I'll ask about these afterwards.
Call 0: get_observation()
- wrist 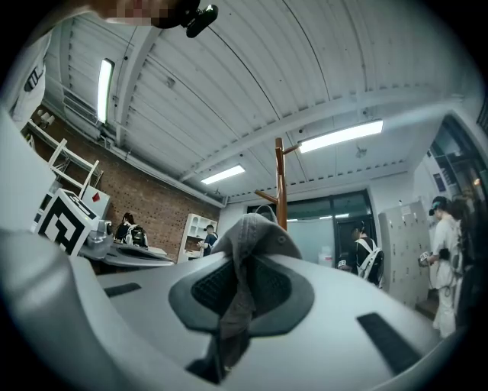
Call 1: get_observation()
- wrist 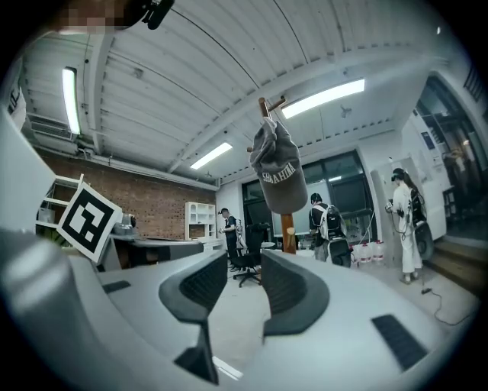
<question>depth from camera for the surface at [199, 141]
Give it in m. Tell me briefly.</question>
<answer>Depth: 1.83 m.</answer>
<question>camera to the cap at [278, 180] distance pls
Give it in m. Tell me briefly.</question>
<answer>Maybe 0.24 m.</answer>
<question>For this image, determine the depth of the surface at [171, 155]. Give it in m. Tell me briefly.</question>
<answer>Somewhere near 2.29 m.</answer>
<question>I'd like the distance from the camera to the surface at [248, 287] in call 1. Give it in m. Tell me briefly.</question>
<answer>Estimated at 1.60 m.</answer>
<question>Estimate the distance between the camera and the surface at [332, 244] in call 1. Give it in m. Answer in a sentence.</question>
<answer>It's 1.05 m away.</answer>
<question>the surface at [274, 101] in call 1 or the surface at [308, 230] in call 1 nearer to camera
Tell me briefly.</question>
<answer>Closer: the surface at [274, 101] in call 1</answer>
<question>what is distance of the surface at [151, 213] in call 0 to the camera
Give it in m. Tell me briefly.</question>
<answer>Somewhere near 2.32 m.</answer>
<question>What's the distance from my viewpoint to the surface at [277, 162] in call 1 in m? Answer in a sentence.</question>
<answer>I'd say 0.23 m.</answer>
